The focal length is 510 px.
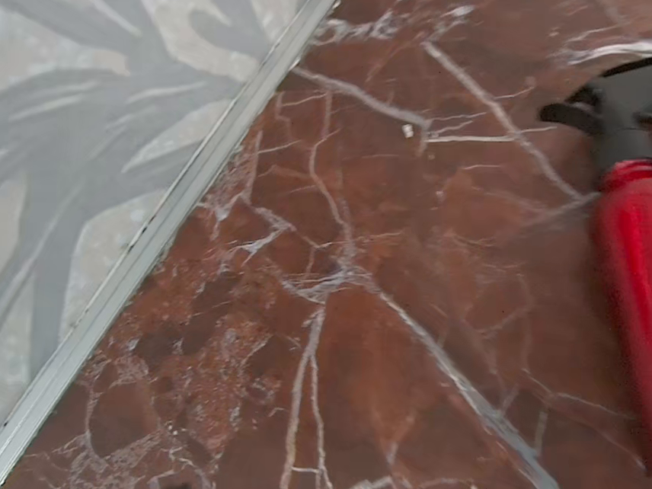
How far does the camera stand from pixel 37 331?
0.38 m

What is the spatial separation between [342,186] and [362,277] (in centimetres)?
5.5

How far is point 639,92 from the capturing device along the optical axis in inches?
8.84

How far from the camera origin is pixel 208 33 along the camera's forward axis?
38.9 centimetres

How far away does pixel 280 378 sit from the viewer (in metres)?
0.27

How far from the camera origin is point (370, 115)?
0.31 m

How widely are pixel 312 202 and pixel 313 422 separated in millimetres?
113

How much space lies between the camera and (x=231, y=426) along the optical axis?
0.27 metres

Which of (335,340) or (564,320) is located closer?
(564,320)

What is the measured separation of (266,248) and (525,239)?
0.14 metres

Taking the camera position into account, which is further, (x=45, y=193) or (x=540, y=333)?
(x=45, y=193)

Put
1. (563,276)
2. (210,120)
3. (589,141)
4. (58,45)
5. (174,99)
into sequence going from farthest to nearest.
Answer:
(210,120)
(174,99)
(58,45)
(589,141)
(563,276)

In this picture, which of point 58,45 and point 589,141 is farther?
point 58,45

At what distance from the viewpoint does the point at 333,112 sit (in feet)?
1.06

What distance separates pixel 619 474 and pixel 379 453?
0.342ft

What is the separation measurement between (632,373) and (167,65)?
337 millimetres

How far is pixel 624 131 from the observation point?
212 mm

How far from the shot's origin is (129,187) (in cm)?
39.0

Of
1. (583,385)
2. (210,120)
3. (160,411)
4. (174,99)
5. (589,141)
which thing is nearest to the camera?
(583,385)

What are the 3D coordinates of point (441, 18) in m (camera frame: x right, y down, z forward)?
(0.076, -0.138, 0.323)

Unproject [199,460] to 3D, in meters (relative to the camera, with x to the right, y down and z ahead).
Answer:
(-0.056, 0.096, 0.270)

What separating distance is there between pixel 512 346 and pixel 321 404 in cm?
9.6

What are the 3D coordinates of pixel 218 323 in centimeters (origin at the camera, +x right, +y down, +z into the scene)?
(-5.3, 3.9, 29.5)
